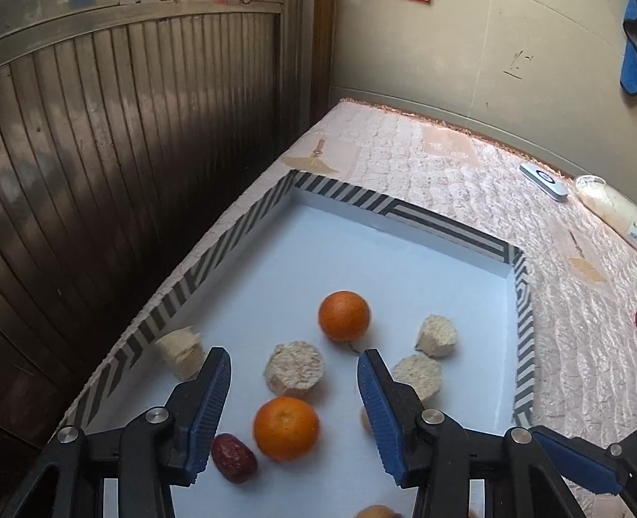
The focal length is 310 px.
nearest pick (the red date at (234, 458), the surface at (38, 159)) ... The red date at (234, 458).
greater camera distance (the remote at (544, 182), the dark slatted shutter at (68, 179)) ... The remote.
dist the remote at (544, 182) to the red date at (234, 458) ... 57.2 centimetres.
